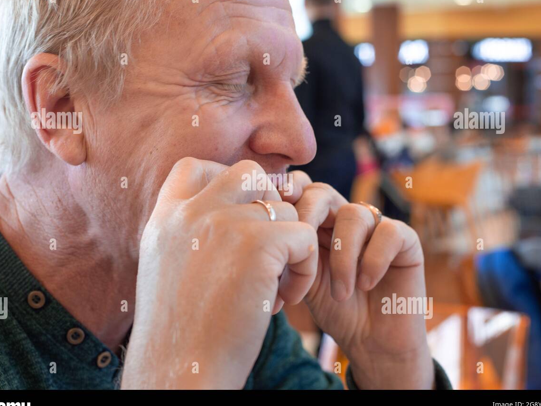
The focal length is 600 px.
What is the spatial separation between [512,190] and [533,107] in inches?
421

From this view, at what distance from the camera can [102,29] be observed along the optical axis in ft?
2.40

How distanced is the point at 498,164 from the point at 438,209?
336cm

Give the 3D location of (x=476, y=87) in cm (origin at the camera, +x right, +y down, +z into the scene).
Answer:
(495, -277, 1441)

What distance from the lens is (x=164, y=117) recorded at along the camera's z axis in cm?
75

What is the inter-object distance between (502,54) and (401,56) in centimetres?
415

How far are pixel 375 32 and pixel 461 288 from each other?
393 inches

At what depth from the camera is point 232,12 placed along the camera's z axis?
732 millimetres

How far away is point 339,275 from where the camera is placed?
75 cm

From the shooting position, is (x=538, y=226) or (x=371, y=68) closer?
(x=538, y=226)

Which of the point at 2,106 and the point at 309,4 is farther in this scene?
the point at 309,4

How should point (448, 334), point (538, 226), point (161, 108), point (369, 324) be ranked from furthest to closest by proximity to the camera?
point (538, 226), point (448, 334), point (369, 324), point (161, 108)

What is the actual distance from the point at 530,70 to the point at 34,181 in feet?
50.2

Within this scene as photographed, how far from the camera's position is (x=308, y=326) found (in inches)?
112

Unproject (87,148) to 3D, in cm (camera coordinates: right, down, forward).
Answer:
(-24, -7, 77)

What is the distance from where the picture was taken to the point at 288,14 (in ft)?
2.56

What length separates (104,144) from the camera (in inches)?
30.1

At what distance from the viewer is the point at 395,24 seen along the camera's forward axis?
11.4 metres

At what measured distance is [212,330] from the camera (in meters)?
0.56

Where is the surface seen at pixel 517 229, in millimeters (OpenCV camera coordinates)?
(1546, 163, 3752)

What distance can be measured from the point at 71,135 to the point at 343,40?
1621mm
